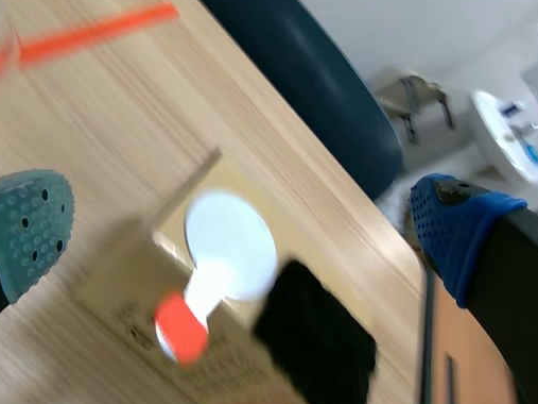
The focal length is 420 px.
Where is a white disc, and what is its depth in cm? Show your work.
Pixel: (227, 236)
Opposite edges: (216, 190), (245, 299)
Span in pixels = sqrt((245 - 216)**2 + (299 - 190)**2) = 113 px
Real span ~ 7.0 cm
Depth = focal length * real span / span in pixels = 420 * 7.0 / 113 = 26.0 cm
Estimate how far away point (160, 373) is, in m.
0.289
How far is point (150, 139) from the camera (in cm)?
39.0
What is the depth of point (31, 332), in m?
0.248
